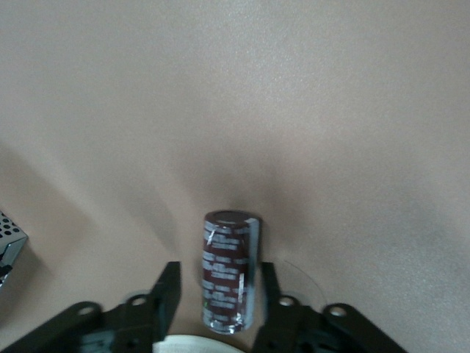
At what distance from the camera does the cylindrical capacitor located at (x=228, y=270) appear, in inches? Digits only.
Answer: 5.7
Looking at this picture, how long is the cylindrical capacitor located at (x=228, y=270), in inches? Digits only.
Answer: 2.6
Any idea how wide the cylindrical capacitor located at (x=228, y=270) is, in inches? Digits only.
Answer: 1.1
